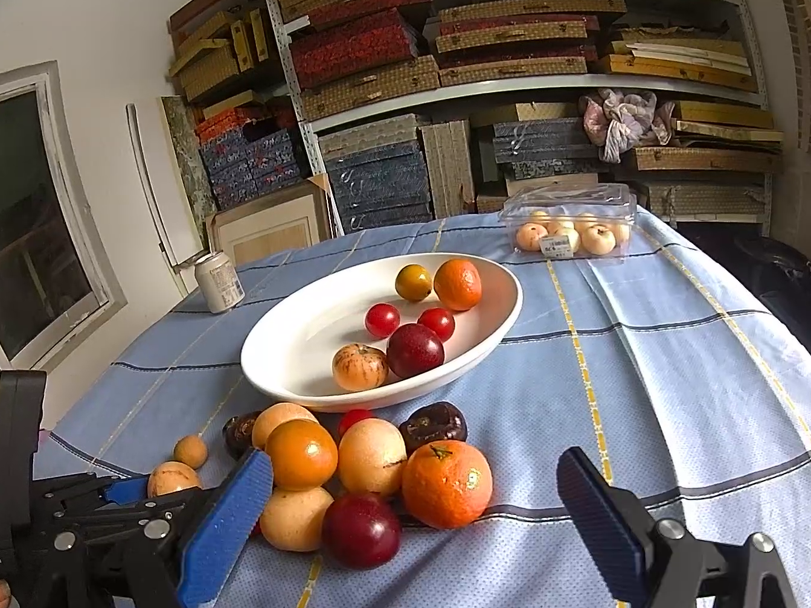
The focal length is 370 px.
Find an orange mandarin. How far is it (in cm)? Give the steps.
Position in the image: (447, 483)
Opposite edges: (401, 484), (493, 484)
Size in the image = 493 - 401 = 92 px
True size ~ 4.5 cm
Distance from the camera = focal length * true size / size in the image = 370 * 4.5 / 92 = 18.1 cm
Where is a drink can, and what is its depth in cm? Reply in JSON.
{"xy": [219, 281], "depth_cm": 50.8}
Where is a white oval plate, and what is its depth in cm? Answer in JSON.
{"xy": [299, 340], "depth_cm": 37.2}
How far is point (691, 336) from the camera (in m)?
0.247
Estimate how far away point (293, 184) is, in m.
1.369
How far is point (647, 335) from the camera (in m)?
0.264
